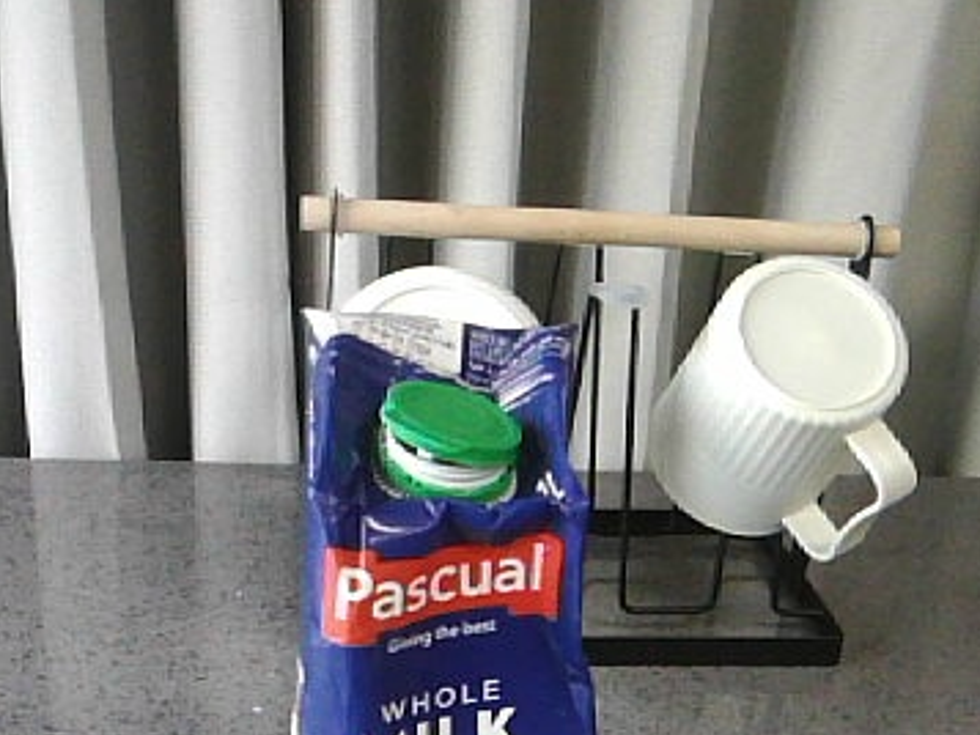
the cup at pixel (783, 390) aperture needed: 100 millimeters.
estimated depth of the cup at pixel (783, 390): 497 millimeters.
